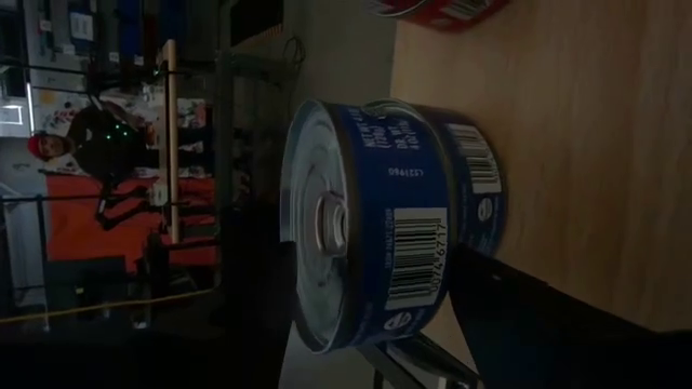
Measure how far the blue-labelled tin at [371, 220] sits above or below the gripper's centerline in the wrist view. Answer in a sentence. Answer: The blue-labelled tin at [371, 220] is 1.6 centimetres up.
What lateral correction lines the TCP up with the blue-labelled tin at [371, 220]? Tell me briefly. Answer: Close to 0.4 centimetres to the left.
